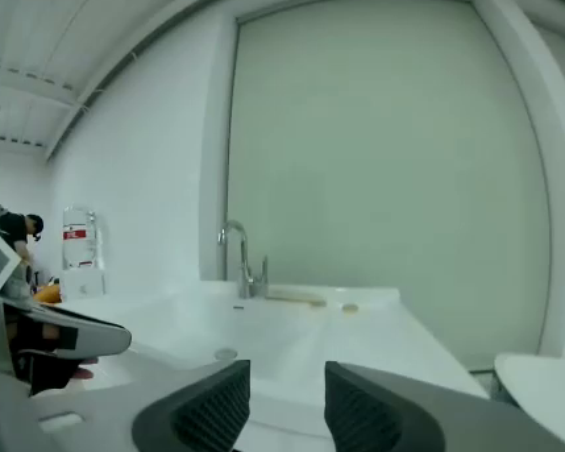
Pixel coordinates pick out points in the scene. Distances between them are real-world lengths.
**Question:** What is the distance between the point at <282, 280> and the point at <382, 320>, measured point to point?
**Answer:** As the crow flies, the point at <282, 280> to the point at <382, 320> is 47.8 centimeters.

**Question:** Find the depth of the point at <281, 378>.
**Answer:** The picture puts the point at <281, 378> at a depth of 38.5 centimeters.

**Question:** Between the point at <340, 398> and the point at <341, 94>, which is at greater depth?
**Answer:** Between the point at <340, 398> and the point at <341, 94>, the greater distance from the camera belongs to the point at <341, 94>.

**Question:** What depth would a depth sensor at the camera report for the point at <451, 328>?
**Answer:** The camera is separated from the point at <451, 328> by 56.5 centimeters.

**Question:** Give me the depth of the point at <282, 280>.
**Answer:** From the look of it, the point at <282, 280> is 83.1 centimeters from the camera.

